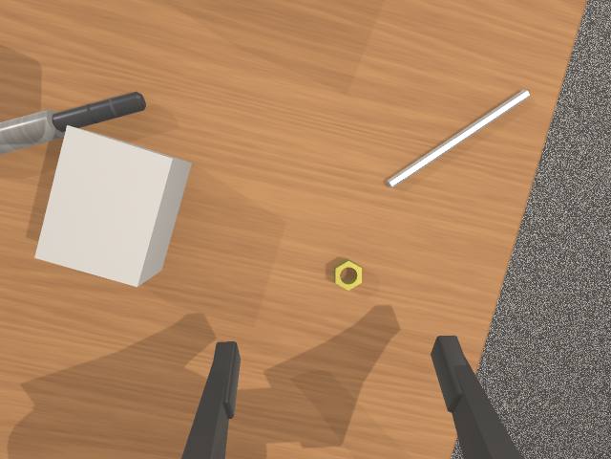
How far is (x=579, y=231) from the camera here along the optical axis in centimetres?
114.1

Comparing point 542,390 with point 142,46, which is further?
point 542,390

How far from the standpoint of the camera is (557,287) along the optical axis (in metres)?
1.158

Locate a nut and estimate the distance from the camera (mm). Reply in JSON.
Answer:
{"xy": [350, 282], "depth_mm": 140}

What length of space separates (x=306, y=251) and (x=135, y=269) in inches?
2.32

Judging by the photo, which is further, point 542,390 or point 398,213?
point 542,390

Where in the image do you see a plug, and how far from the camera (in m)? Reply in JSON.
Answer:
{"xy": [57, 122], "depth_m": 0.124}

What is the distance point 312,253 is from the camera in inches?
5.56

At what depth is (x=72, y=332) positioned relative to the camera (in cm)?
14.0

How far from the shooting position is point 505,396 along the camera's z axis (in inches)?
46.97

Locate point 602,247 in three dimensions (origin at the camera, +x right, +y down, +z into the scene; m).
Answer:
(0.909, 0.054, 1.150)

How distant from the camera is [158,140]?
13.4 centimetres

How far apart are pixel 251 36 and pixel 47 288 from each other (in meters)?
0.117

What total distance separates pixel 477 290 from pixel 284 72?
0.109 m

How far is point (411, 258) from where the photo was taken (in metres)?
0.143

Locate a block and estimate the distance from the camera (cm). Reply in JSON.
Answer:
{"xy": [112, 207], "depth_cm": 11.3}

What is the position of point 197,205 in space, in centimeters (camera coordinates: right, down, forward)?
(-3.9, -0.9, 13.7)

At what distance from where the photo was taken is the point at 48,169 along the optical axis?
0.436 feet

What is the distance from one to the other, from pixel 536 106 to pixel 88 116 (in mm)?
158

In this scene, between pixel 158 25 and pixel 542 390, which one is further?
pixel 542 390
